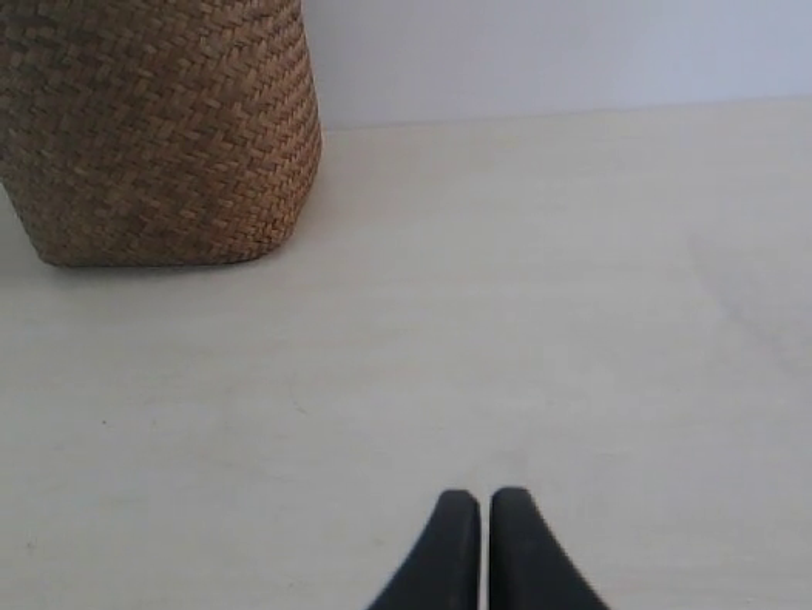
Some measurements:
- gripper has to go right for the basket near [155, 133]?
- no
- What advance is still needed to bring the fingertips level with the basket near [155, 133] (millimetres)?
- About 330 millimetres.
